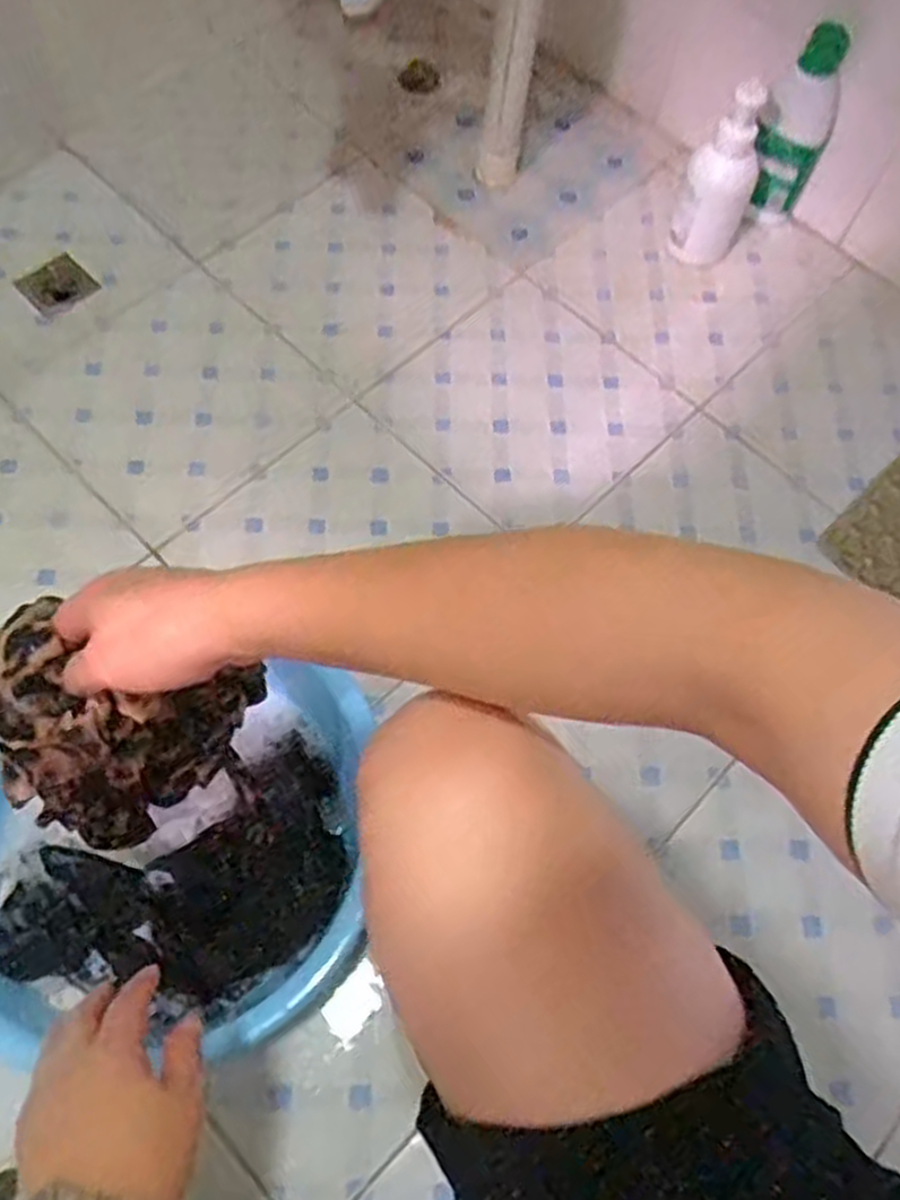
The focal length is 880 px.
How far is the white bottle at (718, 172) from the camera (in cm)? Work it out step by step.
Edges: (753, 78), (691, 265)
Physical span ~ 25.0 cm
Span in the image = sqrt((753 - 691)**2 + (265 - 78)**2) = 197 px
Depth = focal length * physical span / span in the image = 880 * 25.0 / 197 = 111.7 cm
